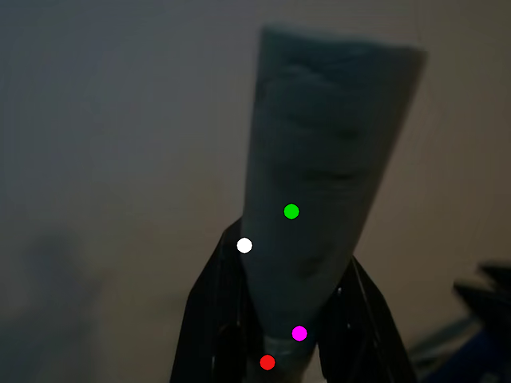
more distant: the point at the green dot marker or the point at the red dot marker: the point at the red dot marker
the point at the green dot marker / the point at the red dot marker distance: 4.3 centimeters
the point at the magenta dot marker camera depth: 7.3 centimeters
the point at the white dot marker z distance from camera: 6.5 centimeters
